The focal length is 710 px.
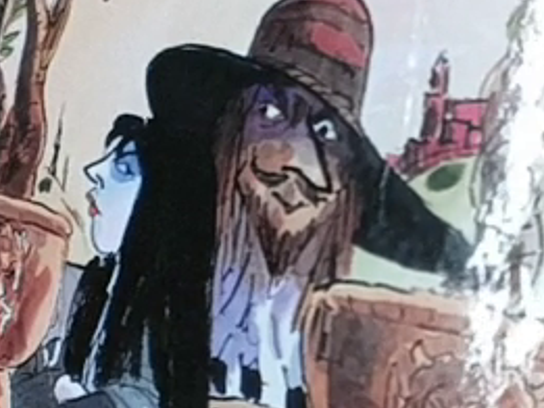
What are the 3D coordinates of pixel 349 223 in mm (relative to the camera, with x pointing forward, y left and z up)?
(91, -10, -3)

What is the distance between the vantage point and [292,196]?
0.10 meters

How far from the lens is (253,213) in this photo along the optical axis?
0.10 m

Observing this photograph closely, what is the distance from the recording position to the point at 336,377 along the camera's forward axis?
0.294 feet

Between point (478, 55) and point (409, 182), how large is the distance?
1.8 cm

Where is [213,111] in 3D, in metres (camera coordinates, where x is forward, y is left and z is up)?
(0.107, 0.009, 0.014)

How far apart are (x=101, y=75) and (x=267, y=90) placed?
3.8 cm

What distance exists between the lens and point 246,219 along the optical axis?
101mm

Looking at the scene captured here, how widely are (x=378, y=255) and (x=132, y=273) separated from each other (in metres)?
0.04

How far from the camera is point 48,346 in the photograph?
126 millimetres

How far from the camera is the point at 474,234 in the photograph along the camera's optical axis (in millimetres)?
81

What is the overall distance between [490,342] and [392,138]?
0.03m

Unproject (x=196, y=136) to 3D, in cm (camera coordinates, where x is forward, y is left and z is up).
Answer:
(10.9, 1.1, 1.0)

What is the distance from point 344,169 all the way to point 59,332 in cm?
6.4

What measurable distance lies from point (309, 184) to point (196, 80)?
28 millimetres

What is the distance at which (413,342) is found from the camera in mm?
84

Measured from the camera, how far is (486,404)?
0.08m

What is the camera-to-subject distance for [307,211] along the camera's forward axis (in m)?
0.10
